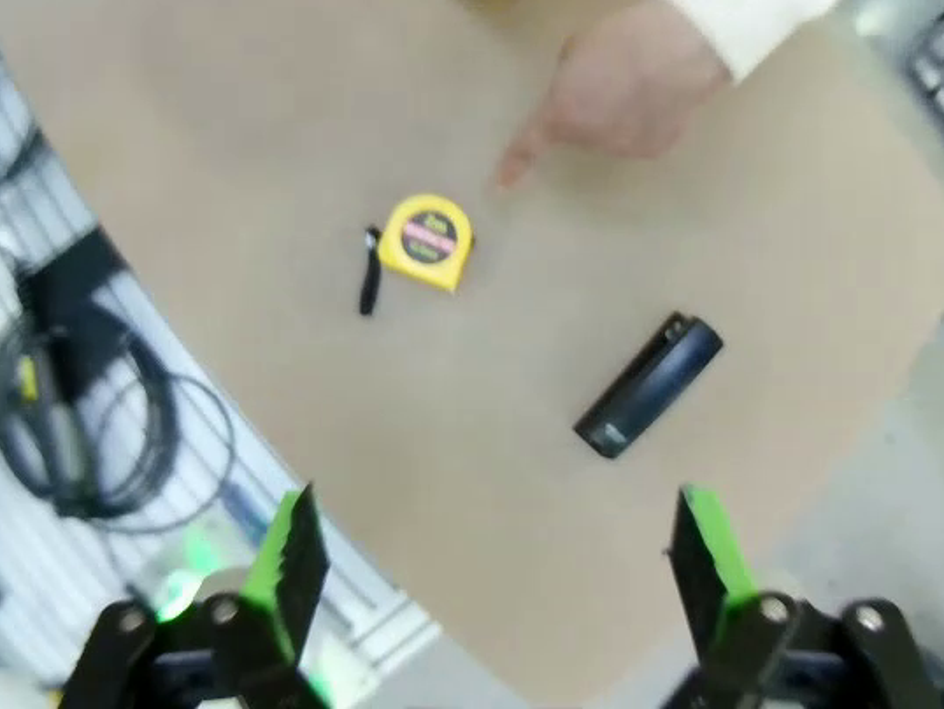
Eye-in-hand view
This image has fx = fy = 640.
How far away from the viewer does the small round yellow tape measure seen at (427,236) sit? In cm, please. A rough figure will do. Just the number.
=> 43
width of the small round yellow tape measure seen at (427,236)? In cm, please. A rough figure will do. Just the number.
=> 6
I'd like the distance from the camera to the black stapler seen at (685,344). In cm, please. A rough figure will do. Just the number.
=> 41
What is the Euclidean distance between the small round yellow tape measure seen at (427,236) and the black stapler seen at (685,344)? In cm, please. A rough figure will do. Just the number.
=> 19
